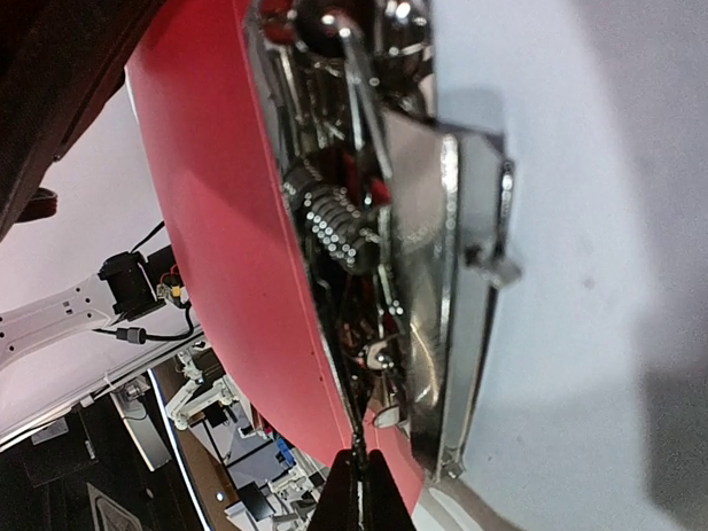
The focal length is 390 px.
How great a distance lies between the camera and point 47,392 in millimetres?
643

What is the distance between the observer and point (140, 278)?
0.486m

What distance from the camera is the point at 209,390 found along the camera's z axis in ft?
4.547

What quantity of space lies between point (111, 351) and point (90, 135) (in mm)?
445

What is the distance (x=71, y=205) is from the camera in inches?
22.50

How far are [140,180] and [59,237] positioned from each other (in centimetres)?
19.3

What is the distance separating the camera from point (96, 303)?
16.59 inches

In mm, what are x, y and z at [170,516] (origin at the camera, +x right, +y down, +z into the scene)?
(-2179, 2982, 3640)

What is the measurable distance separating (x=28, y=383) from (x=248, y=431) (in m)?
3.604

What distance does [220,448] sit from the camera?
13.259 ft

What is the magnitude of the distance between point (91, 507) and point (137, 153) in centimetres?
388.1

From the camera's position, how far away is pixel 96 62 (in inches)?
1.64

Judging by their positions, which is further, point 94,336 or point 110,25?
point 94,336

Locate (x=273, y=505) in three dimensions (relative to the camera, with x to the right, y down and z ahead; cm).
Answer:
(-74.3, 221.4, 310.8)

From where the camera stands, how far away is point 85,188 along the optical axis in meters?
0.576

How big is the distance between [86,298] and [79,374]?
0.418 metres

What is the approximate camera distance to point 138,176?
2.069ft

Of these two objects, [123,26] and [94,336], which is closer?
[123,26]

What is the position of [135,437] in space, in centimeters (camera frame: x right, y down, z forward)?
(-59.7, 47.2, 88.9)

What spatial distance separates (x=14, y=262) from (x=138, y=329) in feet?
1.257
